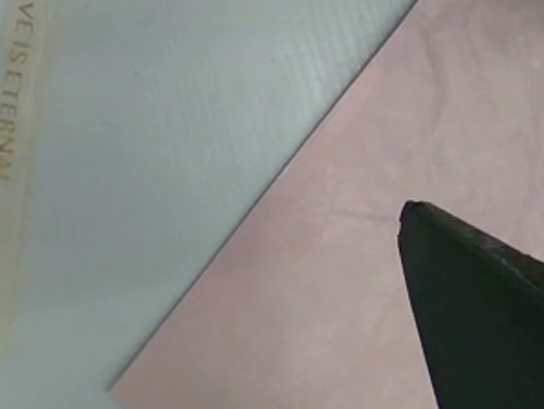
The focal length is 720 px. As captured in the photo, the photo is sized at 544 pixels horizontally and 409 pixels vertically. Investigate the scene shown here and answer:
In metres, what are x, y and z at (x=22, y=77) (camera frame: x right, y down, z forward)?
(-0.127, -0.064, 0.352)

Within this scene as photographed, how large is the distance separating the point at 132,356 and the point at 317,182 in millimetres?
133

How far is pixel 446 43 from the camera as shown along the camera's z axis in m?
0.360

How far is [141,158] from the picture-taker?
363mm

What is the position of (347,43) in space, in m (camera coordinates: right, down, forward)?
(0.037, -0.080, 0.358)

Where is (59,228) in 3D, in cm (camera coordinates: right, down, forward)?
(-11.1, 1.2, 36.7)

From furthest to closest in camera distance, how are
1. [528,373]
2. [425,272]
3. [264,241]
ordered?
1. [264,241]
2. [425,272]
3. [528,373]

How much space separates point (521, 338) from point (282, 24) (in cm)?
27.7

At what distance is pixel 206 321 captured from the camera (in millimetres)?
377

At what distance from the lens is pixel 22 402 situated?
0.382 m

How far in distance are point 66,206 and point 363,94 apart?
0.530 feet

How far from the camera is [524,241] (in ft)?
1.246

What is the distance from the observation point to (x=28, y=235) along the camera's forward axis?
36.7 cm

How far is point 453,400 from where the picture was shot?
12.7 cm

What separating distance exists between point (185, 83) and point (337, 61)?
77 millimetres

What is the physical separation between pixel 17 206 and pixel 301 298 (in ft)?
0.505

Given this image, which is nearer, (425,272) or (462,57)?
(425,272)

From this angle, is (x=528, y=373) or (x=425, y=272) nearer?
(x=528, y=373)

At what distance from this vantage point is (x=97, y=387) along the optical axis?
0.382 m

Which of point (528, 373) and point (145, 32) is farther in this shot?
point (145, 32)

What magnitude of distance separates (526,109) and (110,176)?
0.211 metres

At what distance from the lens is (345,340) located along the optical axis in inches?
15.05

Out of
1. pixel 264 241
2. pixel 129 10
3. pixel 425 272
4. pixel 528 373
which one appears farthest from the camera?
pixel 264 241
